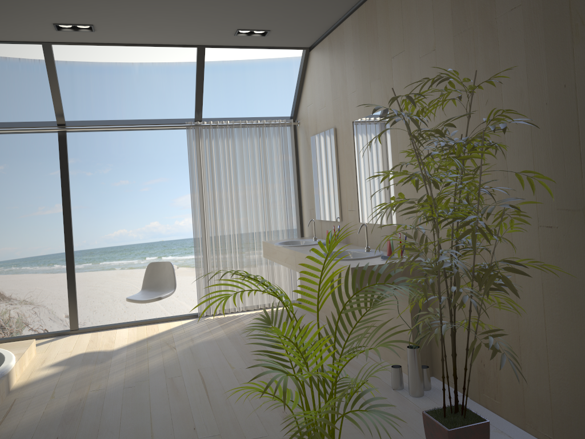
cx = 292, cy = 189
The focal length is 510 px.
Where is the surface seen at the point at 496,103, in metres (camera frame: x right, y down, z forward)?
(1.04, -0.44, 2.59)

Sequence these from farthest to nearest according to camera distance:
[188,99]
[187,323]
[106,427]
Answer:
[188,99] → [187,323] → [106,427]

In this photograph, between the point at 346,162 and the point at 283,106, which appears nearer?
the point at 346,162

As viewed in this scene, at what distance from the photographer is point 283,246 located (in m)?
4.74

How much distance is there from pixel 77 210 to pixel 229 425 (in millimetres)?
13153

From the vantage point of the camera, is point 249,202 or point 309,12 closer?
point 309,12

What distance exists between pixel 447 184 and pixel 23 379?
3.52 m

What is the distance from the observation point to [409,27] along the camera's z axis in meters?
3.35

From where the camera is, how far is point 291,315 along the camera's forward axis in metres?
5.29

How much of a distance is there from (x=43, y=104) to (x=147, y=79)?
2.98 meters

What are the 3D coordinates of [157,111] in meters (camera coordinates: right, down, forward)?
(-4.09, -2.35, 15.36)

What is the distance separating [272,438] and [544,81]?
220 cm

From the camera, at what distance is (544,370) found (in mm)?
2387

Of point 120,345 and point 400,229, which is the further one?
point 120,345

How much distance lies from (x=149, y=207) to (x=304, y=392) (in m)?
14.1

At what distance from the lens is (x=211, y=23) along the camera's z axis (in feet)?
14.1

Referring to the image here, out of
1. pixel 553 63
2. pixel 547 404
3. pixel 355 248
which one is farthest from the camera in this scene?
pixel 355 248

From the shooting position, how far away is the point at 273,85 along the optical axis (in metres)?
15.8

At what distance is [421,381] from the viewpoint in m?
3.03

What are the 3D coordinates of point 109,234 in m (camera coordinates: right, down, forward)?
(-5.39, 1.32, 14.88)

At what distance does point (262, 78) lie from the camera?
51.7 feet

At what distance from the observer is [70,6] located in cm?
373

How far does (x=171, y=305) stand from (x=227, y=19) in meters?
12.5
